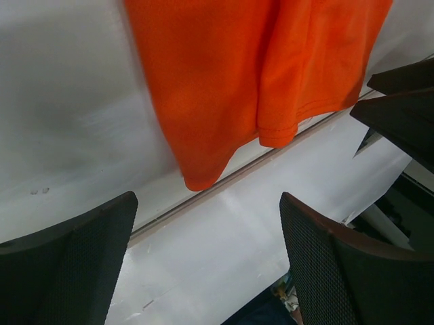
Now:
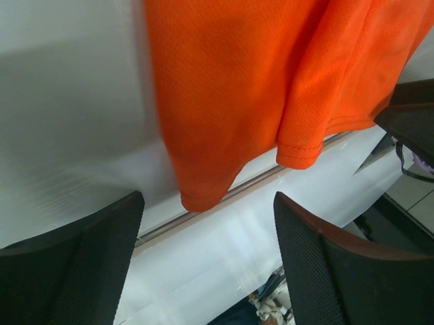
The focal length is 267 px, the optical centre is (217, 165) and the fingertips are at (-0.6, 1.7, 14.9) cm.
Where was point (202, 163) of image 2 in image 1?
[197, 148]
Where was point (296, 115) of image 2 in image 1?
[267, 103]
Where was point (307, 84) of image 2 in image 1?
[272, 77]
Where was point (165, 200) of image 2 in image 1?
[173, 183]
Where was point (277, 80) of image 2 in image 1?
[247, 77]
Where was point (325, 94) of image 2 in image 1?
[288, 84]
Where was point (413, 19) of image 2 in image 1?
[355, 15]
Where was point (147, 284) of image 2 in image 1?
[164, 266]
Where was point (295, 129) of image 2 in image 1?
[268, 115]
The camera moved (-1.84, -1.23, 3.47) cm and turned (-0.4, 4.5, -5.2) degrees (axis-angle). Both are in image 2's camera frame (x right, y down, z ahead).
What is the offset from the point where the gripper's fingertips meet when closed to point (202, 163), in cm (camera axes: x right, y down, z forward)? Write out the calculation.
Same point in image 1: (197, 148)
Lens distortion: small
Corrected for the turn = (197, 148) rotated by (0.4, -4.5, 5.2) degrees = (177, 143)
Shift in x = 177 - 202 = -25 px
Pixels from centre = 177 - 217 = -40 px
Depth = (focal length * move right - pixels from centre * move ahead) / shift = (267 * (-1.84) - (-40) * 3.47) / (-25) = (-491.28 - (-138.8)) / (-25) = -352.48 / (-25) = 14.1 cm
Right of the camera = (x - centre x) * depth / focal length = (202 - 217) * 14.1 / 267 = -0.8 cm
Down from the camera = (y - centre y) * depth / focal length = (163 - 165) * 14.1 / 267 = -0.1 cm
Offset = (right, down, depth) - fingertips = (-0.8, -0.1, 14.1) - (-0.6, 1.7, 14.9) = (-0.2, -1.8, -0.8) cm
Would closing now pinch that exact spot? maybe
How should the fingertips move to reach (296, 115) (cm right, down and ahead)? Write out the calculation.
Same point in image 1: (267, 103)
Lens distortion: small
Corrected for the turn = (267, 103) rotated by (0.4, -4.5, 5.2) degrees = (251, 106)
Shift in x = 251 - 296 = -45 px
Pixels from centre = 251 - 217 = 34 px
Depth = (focal length * move right - pixels from centre * move ahead) / shift = (267 * (-1.84) - 34 * 3.47) / (-45) = (-491.28 - 117.98) / (-45) = -609.26 / (-45) = 13.5 cm
Right of the camera = (x - centre x) * depth / focal length = (296 - 217) * 13.5 / 267 = 4.0 cm
Down from the camera = (y - centre y) * depth / focal length = (115 - 165) * 13.5 / 267 = -2.5 cm
Offset = (right, down, depth) - fingertips = (4.0, -2.5, 13.5) - (-0.6, 1.7, 14.9) = (4.6, -4.2, -1.4) cm
Would closing now pinch that exact spot? no
